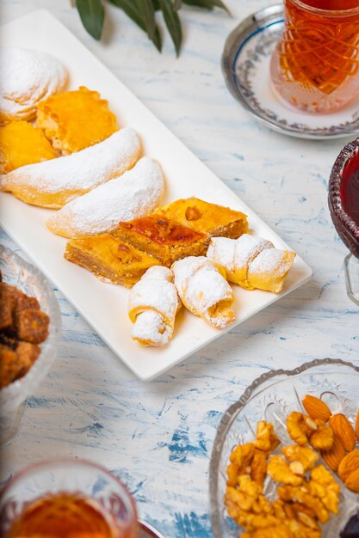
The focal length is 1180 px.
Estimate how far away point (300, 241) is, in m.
0.915
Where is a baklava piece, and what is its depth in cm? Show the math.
Position in the image: (109, 259)
Endpoints: (66, 247), (158, 264)
Apparent size = √((158 - 66)² + (264 - 247)²) = 94 px
Physical size ≈ 6.8 cm
Depth = focal length · physical size / apparent size = 1180 · 6.8 / 94 = 85.4 cm
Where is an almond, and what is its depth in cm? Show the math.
Position in the image: (343, 431)
Endpoints: (335, 415), (353, 449)
Apparent size = √((353 - 335)² + (449 - 415)²) = 38 px
Physical size ≈ 2.6 cm
Depth = focal length · physical size / apparent size = 1180 · 2.6 / 38 = 80.7 cm
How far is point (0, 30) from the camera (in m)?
0.990
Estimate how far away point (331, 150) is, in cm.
96.9
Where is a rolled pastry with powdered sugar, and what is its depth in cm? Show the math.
Position in the image: (111, 203)
Endpoints: (53, 232), (163, 176)
Apparent size = √((163 - 53)² + (232 - 176)²) = 123 px
Physical size ≈ 9.2 cm
Depth = focal length · physical size / apparent size = 1180 · 9.2 / 123 = 88.3 cm
